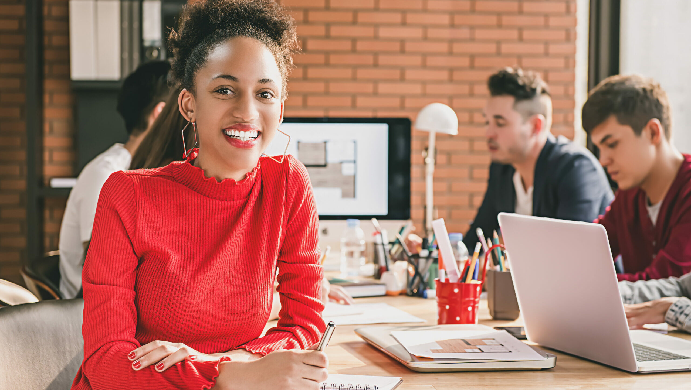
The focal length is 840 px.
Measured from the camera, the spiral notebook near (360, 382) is 56.0 in away.
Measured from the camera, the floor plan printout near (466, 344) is 61.0 in away.
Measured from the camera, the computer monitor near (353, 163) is 103.0 in away.
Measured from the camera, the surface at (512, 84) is 118.1 in away.
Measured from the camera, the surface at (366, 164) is 103.3 in away.
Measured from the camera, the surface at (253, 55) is 59.0 in away.
